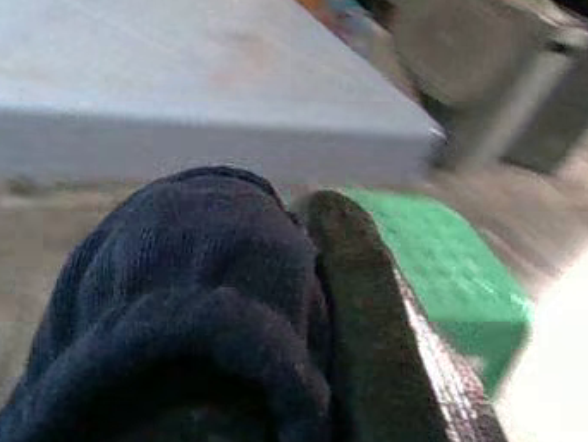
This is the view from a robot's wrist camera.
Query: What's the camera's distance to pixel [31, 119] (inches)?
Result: 11.7 inches
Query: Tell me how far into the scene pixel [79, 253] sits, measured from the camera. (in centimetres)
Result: 8.2 centimetres
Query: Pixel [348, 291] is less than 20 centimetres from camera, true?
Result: Yes
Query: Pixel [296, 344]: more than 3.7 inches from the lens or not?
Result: No
